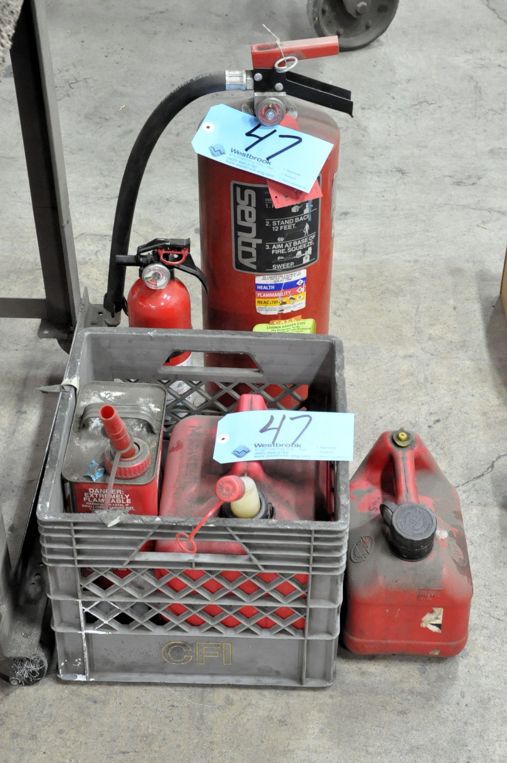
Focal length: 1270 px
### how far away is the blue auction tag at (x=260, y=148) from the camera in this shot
Roughly 151 centimetres from the viewpoint.

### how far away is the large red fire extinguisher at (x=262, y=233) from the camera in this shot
Roughly 157 centimetres from the viewpoint.

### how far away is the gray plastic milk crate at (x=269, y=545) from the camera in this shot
Roughly 134 centimetres from the viewpoint.

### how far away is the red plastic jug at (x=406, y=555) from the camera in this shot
Roughly 147 centimetres from the viewpoint.

